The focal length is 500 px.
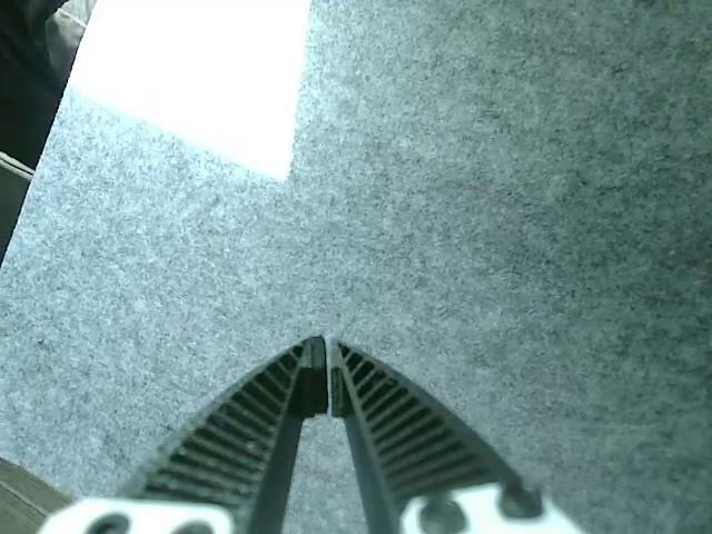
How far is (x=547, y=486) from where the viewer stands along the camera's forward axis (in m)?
0.25

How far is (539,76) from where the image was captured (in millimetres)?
242

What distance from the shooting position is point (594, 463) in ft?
0.80

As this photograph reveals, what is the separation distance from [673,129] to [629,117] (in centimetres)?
2.1

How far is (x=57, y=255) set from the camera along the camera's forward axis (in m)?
0.29

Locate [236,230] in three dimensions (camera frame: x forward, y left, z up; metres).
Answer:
(0.271, 0.059, 0.017)

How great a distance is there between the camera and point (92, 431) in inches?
11.26

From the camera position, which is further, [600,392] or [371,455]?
[600,392]

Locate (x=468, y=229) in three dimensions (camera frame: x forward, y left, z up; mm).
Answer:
(251, -61, 16)

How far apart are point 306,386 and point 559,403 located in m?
0.17

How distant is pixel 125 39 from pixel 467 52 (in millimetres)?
184

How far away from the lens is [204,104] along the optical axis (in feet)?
0.89

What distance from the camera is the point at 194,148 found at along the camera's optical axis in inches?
10.77

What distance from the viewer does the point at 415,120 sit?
25.3 centimetres

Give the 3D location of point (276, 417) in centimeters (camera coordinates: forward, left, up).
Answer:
(10.0, 1.4, -3.1)

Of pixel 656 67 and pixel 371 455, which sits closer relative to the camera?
pixel 371 455

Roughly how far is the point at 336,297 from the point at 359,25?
13.8cm

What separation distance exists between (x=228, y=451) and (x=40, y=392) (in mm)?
255

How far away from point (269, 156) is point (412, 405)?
19.2 centimetres

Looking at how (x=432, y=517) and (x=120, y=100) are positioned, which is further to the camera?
(x=120, y=100)

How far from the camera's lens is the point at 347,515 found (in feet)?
0.86
